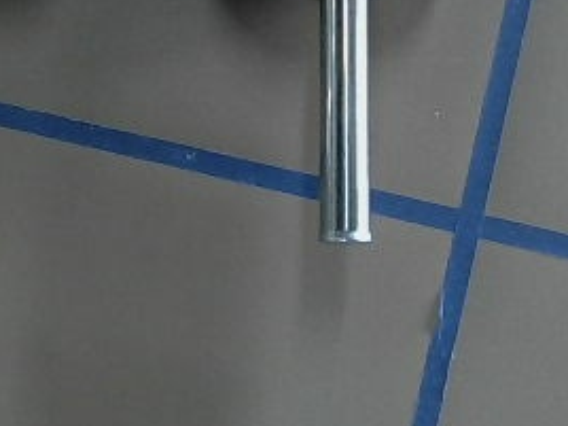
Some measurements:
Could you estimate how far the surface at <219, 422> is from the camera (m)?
0.411 m

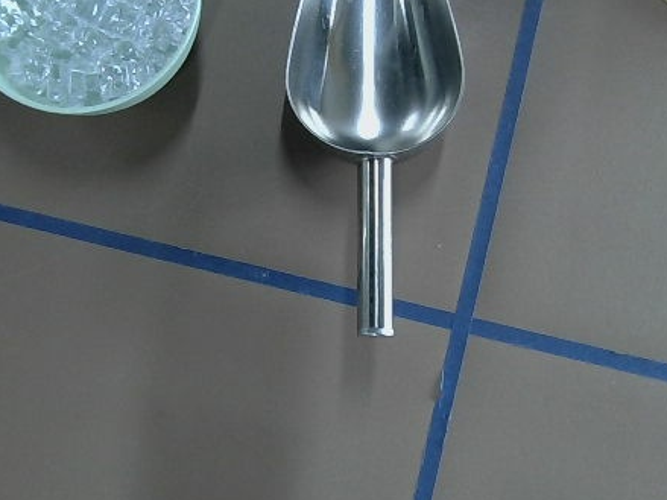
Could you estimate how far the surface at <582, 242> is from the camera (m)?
0.414 m

